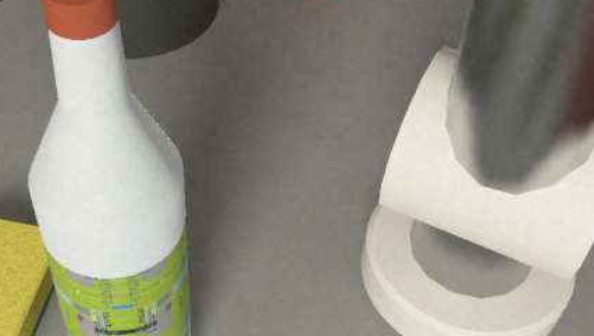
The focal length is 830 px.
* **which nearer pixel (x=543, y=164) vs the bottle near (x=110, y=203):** the bottle near (x=110, y=203)
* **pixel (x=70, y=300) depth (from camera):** 43.2 cm
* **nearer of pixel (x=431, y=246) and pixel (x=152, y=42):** pixel (x=431, y=246)
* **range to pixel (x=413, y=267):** 56.3 cm
